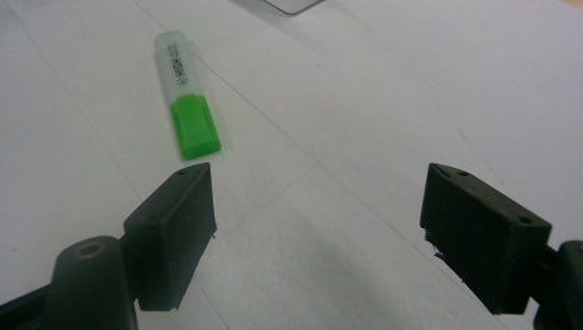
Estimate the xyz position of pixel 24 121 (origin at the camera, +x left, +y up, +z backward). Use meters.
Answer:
(0.180, 0.029, -0.201)

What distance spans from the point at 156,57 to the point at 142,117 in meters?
0.065

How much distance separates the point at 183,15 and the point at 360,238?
0.248 meters

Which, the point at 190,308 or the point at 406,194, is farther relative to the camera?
the point at 406,194

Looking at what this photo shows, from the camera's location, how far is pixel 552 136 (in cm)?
19.5

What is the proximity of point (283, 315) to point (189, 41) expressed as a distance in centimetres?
22.0

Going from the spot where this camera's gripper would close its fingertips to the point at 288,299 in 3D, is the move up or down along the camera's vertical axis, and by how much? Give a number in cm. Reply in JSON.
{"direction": "down", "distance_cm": 5.7}

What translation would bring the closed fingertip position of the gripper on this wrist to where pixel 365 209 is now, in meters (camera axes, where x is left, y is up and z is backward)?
(-0.032, -0.018, -0.053)

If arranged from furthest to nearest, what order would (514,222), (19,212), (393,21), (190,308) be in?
(393,21), (19,212), (190,308), (514,222)

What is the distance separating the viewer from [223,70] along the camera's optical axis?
0.227 metres

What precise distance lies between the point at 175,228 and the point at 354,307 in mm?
103

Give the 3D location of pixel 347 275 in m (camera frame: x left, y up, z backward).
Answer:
(-0.028, -0.055, -0.147)

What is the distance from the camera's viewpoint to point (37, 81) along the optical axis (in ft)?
0.728

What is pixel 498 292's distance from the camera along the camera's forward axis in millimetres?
70

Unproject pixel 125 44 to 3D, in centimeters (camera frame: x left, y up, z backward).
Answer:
(13.7, 10.0, -24.7)

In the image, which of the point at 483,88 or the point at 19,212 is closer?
the point at 19,212

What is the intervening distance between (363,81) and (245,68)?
0.090 metres

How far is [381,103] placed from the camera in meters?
0.209

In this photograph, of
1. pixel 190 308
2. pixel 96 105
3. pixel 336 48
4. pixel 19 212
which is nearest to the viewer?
pixel 190 308

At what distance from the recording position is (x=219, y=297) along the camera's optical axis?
0.462 ft

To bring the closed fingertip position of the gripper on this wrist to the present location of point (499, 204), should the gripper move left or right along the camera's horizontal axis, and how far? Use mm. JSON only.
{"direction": "right", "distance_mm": 42}

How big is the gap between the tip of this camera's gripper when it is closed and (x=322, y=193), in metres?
0.060

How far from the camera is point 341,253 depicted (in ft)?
0.499

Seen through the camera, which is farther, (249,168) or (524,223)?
(249,168)

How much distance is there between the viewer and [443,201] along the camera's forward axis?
87 millimetres

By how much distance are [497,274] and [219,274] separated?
11.7cm

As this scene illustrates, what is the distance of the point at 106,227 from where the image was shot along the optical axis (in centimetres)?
16.0
